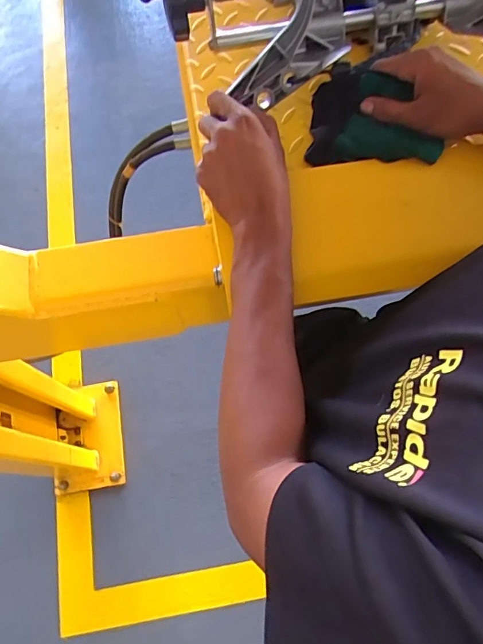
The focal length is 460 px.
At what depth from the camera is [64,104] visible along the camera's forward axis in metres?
2.13

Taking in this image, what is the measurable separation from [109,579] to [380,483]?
1.40 m

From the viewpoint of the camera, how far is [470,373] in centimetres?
23.7

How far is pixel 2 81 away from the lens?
2056 millimetres

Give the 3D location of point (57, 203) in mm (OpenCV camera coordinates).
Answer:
(-743, -477, 1853)

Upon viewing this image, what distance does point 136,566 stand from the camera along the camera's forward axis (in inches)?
54.54

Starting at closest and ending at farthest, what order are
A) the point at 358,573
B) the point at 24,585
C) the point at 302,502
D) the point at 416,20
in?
1. the point at 358,573
2. the point at 302,502
3. the point at 416,20
4. the point at 24,585

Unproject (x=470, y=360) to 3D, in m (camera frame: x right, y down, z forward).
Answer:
(0.121, 0.020, 0.244)

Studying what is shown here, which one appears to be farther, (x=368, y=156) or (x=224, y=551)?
(x=224, y=551)

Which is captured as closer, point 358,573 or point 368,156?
point 358,573

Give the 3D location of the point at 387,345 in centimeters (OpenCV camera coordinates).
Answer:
(11.1, 1.8, 34.9)

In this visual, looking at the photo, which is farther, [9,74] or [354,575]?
[9,74]

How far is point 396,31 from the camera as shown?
1.814ft

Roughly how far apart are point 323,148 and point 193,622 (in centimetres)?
158.1

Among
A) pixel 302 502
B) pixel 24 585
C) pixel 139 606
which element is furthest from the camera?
pixel 24 585

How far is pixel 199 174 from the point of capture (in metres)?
0.46

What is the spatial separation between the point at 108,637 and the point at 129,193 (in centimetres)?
140.5

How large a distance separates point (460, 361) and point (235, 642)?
1.62 meters

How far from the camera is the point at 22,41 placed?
221.5cm

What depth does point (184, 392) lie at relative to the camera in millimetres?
1582

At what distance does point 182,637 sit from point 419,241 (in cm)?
154.8

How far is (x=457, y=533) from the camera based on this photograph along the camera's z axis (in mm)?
185

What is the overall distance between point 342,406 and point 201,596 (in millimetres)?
1254
